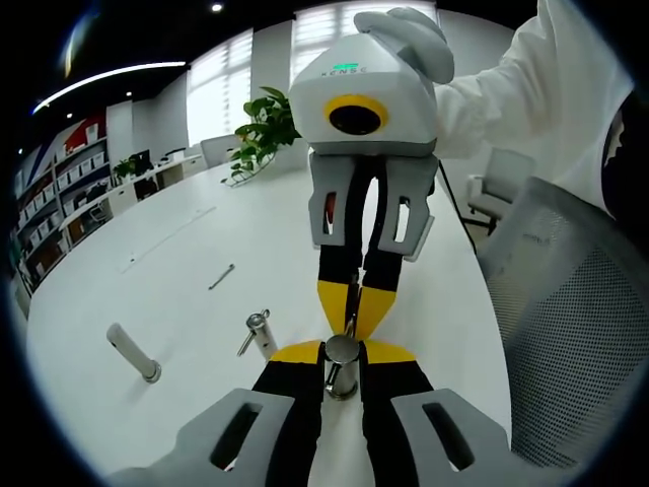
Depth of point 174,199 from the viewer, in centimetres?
58
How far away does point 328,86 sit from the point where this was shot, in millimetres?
66
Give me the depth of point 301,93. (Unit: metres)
0.07
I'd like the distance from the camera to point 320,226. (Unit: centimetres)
13
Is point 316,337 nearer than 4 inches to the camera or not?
No
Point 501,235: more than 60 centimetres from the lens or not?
No
